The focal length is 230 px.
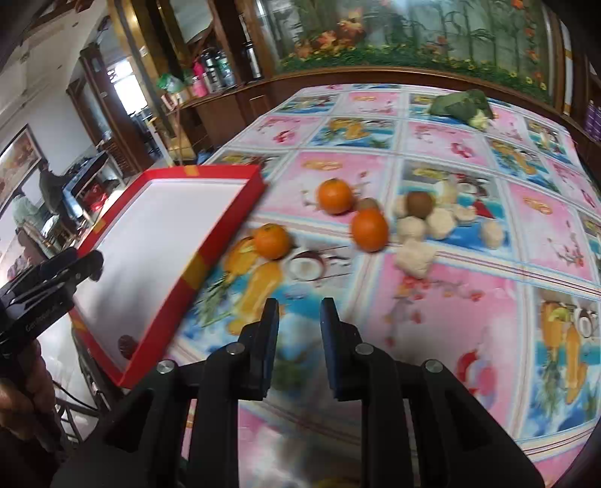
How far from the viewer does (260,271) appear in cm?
19.4

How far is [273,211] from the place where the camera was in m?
0.242

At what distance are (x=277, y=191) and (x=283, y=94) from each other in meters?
1.324

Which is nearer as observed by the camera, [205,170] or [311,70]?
[205,170]

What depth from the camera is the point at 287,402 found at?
12.1 centimetres

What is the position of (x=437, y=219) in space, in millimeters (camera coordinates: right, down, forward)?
(115, -23, 166)

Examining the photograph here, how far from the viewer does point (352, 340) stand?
0.268ft

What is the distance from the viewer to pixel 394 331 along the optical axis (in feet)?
0.445

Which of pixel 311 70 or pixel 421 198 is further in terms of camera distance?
pixel 311 70

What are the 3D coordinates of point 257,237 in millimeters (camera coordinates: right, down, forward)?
(-33, -8, 188)

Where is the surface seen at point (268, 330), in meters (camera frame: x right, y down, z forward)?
(-0.012, 0.034, 0.089)

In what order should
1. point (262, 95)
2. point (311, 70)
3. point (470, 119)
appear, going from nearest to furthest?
point (470, 119) < point (311, 70) < point (262, 95)

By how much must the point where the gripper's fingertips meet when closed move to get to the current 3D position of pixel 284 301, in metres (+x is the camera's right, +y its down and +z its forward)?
(-0.011, 0.004, 0.041)

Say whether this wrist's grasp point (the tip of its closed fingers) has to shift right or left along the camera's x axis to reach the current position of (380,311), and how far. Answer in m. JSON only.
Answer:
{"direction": "right", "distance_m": 0.056}

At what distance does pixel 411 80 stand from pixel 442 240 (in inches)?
46.00

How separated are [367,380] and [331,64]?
1.429 meters

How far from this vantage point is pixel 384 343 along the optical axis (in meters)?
0.133

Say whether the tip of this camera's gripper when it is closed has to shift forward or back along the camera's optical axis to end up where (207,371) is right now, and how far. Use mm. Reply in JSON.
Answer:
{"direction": "back", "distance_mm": 67}

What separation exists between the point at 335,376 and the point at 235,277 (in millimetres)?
147

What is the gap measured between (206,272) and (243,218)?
0.240ft

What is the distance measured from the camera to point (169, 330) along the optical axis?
161 millimetres

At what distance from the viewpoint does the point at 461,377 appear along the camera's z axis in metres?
0.101

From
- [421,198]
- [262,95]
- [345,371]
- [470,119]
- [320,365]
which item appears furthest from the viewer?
[262,95]

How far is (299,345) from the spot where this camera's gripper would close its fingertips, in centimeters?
3.3

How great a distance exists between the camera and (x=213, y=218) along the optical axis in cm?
24.6

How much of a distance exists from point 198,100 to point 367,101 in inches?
59.31

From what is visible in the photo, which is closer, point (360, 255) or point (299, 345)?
point (299, 345)
